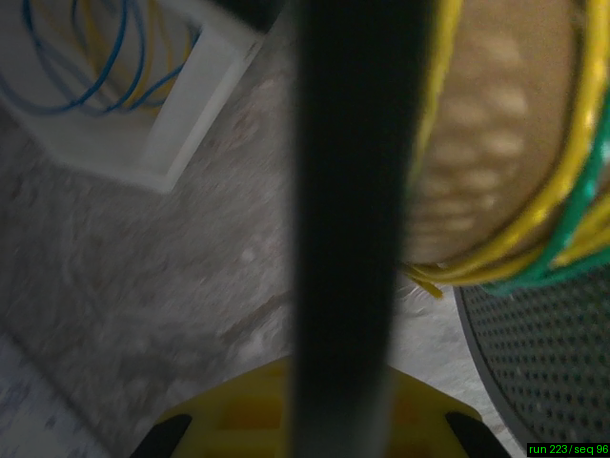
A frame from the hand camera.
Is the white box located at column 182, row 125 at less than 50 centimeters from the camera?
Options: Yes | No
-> Yes
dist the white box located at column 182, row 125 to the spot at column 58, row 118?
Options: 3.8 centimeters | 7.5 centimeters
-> 7.5 centimeters
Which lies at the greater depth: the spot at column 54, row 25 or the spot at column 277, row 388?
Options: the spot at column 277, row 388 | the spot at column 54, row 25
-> the spot at column 54, row 25
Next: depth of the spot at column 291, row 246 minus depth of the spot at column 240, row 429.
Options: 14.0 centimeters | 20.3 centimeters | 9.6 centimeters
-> 20.3 centimeters
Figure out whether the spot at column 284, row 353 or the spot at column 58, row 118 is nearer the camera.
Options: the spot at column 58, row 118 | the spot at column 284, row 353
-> the spot at column 58, row 118
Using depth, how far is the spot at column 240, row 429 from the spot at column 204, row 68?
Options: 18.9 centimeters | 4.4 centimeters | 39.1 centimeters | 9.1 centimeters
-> 18.9 centimeters
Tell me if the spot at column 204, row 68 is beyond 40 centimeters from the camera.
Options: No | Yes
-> No
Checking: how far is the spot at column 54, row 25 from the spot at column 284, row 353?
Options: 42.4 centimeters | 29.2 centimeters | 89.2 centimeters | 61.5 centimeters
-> 29.2 centimeters
